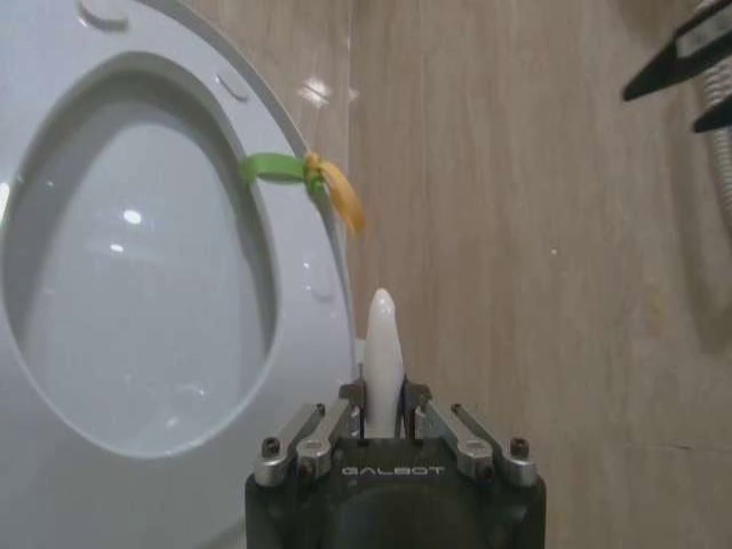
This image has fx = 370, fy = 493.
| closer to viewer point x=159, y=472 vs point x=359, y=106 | point x=159, y=472 |
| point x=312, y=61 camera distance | 932 mm |
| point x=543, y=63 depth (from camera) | 602 mm |
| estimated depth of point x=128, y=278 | 345 mm |
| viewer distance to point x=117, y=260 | 342 mm |
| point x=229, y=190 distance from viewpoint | 428 mm |
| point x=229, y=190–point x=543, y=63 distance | 517 mm |
